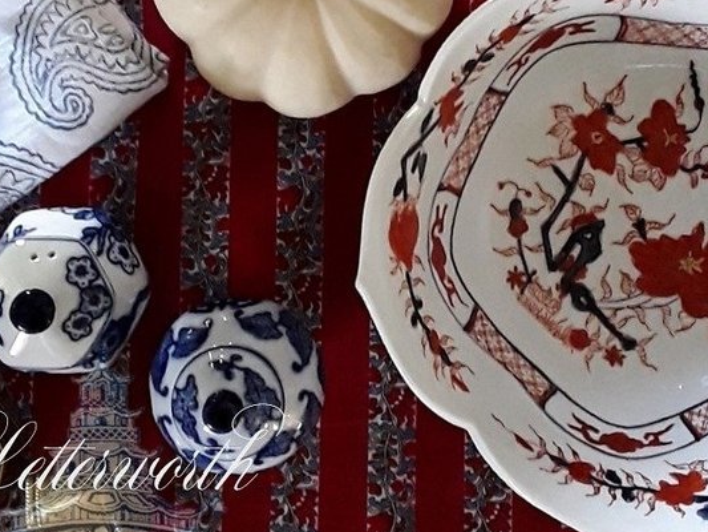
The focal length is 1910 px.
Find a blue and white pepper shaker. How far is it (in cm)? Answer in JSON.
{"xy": [237, 386], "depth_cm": 65.8}
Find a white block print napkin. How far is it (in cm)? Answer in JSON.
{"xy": [4, 68], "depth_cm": 69.1}
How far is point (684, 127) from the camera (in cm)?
69.6
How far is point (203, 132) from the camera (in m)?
0.70
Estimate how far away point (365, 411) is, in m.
0.70
